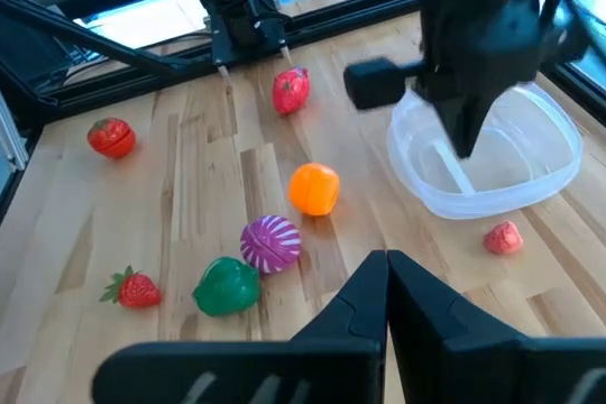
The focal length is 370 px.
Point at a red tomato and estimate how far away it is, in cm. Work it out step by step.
Pixel: (110, 137)
Endpoints: (111, 118), (111, 158)
Size in the image = 158 - 118 = 40 px
True size ~ 5.3 cm
Distance from the camera = focal length * true size / size in the image = 370 * 5.3 / 40 = 49.0 cm
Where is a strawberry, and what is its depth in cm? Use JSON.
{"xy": [136, 288], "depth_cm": 33.9}
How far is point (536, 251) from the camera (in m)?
0.325
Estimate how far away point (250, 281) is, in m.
0.321
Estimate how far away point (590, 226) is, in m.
0.330
